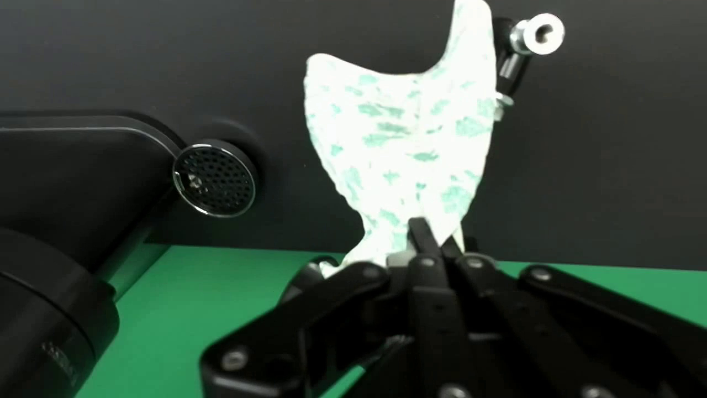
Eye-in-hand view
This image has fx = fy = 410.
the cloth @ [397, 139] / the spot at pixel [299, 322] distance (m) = 0.105
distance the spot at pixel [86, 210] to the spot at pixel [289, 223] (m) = 0.215
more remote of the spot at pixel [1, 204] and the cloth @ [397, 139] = spot at pixel [1, 204]
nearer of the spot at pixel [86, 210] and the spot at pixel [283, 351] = spot at pixel [283, 351]
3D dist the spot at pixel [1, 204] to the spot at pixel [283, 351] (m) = 0.358
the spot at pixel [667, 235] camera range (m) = 0.461
